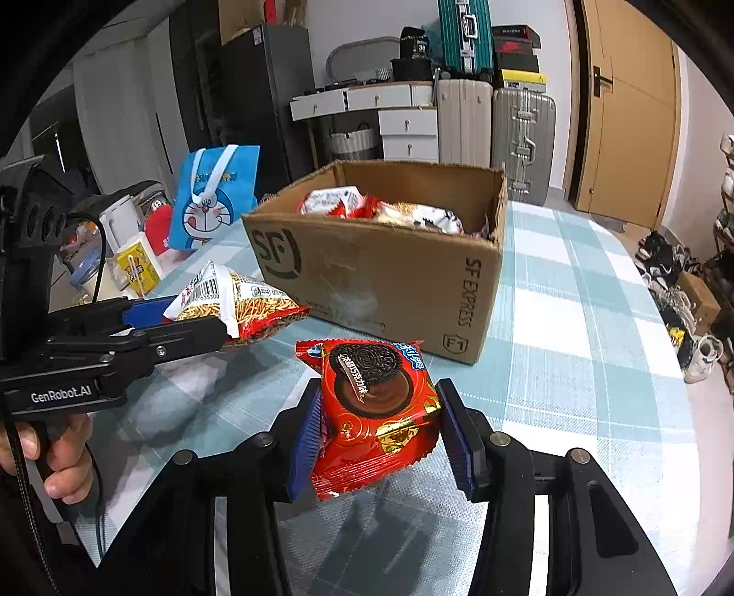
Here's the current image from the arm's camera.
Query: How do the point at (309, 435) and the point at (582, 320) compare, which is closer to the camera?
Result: the point at (309, 435)
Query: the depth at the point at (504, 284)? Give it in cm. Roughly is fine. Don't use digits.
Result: twenty-nine centimetres
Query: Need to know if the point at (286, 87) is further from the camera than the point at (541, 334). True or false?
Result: true
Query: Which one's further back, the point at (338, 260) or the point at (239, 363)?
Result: the point at (239, 363)
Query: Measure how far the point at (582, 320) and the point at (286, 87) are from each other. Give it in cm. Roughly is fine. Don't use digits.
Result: two hundred sixty-six centimetres
